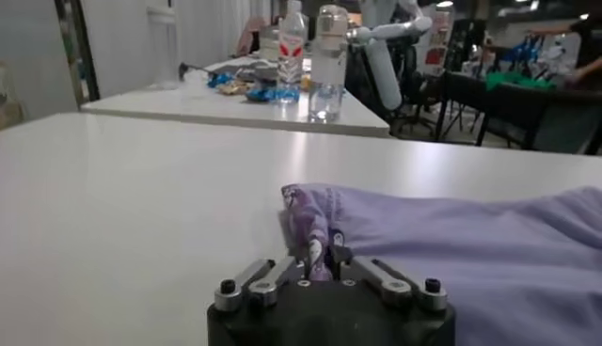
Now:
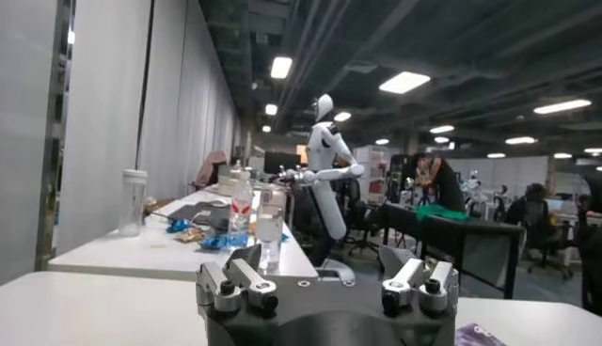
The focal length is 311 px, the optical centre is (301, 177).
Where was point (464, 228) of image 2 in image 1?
[548, 97]
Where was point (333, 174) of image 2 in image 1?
[393, 30]
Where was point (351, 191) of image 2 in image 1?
[407, 59]
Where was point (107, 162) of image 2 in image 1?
[140, 26]
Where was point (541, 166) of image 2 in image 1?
out of view
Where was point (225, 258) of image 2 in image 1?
[275, 109]
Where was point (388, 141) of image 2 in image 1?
[451, 3]
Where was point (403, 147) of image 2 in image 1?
[470, 9]
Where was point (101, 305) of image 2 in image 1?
[138, 144]
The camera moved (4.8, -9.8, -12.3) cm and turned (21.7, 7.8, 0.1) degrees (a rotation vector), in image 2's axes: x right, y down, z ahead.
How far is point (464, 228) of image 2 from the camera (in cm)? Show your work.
Match in image 1: (548, 97)
Lens distortion: small
With the camera's turn undone = (548, 97) rotated by (-21.7, -7.8, -0.1) degrees = (481, 218)
Parallax in x = 481 - 464 = 17 px
Pixels from centre = 481 - 301 = 180 px
Depth = (focal length * move right - pixels from centre * move ahead) / parallax = (311 * 4.8 - 180 * (-12.3)) / 17 = (1492.8 - (-2214)) / 17 = 3706.8 / 17 = 218.0 cm
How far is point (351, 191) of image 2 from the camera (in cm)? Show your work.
Match in image 1: (407, 59)
Lens distortion: small
With the camera's turn undone = (407, 59) rotated by (-21.7, -7.8, -0.1) degrees = (356, 184)
Parallax in y = 184 - 191 = -7 px, too small to triangulate
Depth ~ 402.5 cm
